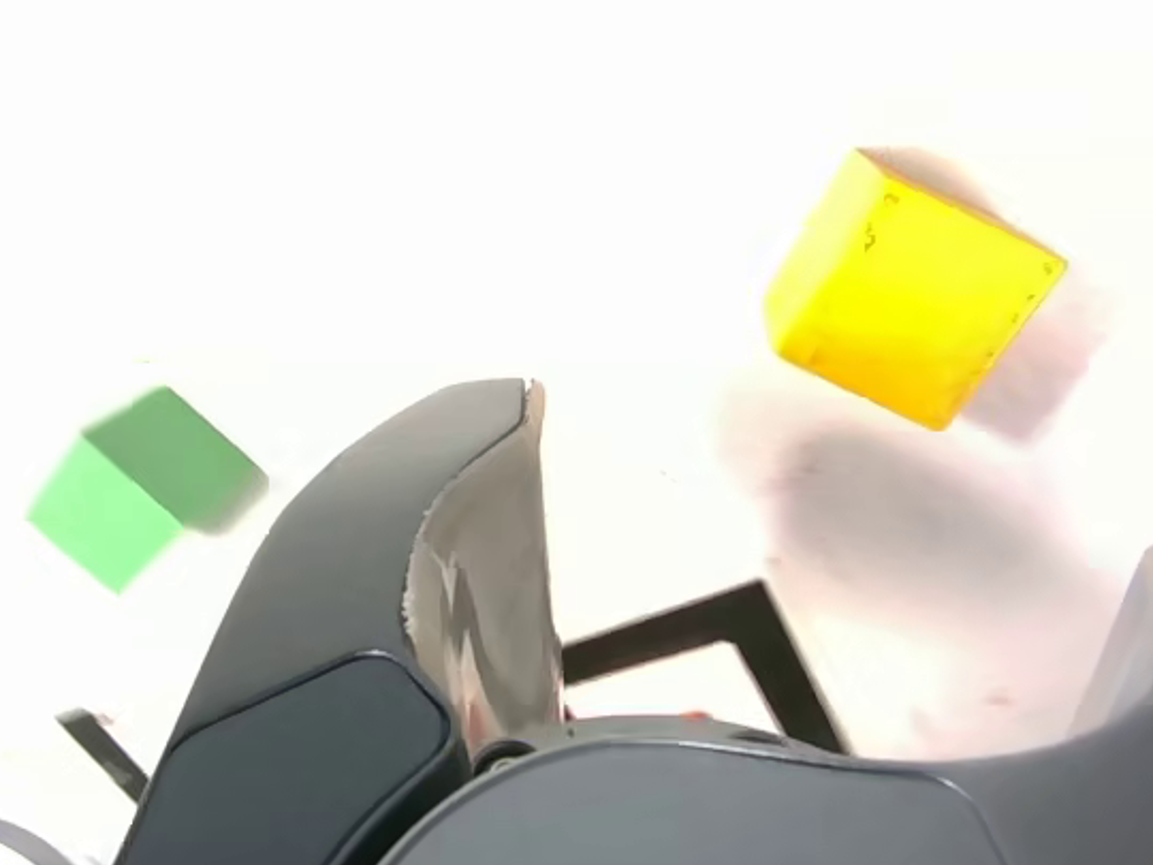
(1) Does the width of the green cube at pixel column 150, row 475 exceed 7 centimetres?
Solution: no
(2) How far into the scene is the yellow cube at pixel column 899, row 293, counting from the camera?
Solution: 16.3 centimetres
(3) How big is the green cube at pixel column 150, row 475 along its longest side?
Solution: 5.4 centimetres
